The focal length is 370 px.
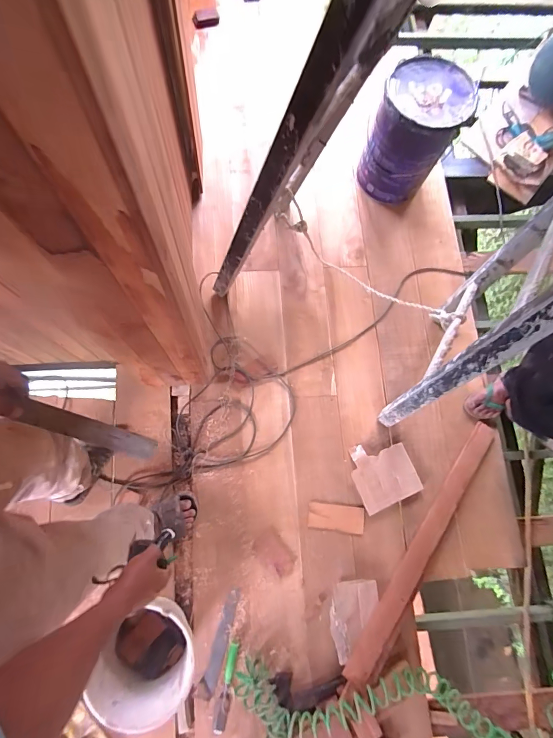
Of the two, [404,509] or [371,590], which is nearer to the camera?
[371,590]

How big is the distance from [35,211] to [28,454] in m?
0.50

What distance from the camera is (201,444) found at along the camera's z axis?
1238mm

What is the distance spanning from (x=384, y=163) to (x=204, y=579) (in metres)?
1.56

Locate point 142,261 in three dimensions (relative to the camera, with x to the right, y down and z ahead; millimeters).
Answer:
(-184, -147, 495)

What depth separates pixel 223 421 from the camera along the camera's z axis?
126.6 centimetres

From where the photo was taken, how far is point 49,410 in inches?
21.18

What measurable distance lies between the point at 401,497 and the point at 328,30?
1.18m

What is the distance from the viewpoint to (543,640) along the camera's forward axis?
3.807ft

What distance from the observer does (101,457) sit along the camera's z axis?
1.13m

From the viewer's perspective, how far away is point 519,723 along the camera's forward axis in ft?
3.53

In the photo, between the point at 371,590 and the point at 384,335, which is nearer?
the point at 371,590

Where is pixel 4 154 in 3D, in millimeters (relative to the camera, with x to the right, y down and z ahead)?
(-234, -183, 302)

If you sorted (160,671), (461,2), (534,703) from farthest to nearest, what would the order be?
1. (461,2)
2. (534,703)
3. (160,671)

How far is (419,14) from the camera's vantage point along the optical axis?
78.27 inches

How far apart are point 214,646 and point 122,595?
2.519 ft

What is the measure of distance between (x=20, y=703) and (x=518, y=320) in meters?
0.81

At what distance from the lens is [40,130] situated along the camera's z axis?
11.45 inches

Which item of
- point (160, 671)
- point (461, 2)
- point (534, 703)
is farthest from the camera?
point (461, 2)

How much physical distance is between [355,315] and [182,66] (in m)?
0.98

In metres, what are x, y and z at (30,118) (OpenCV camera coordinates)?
(-0.195, -0.198, 0.280)

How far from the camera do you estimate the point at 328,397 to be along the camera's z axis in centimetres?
131.9
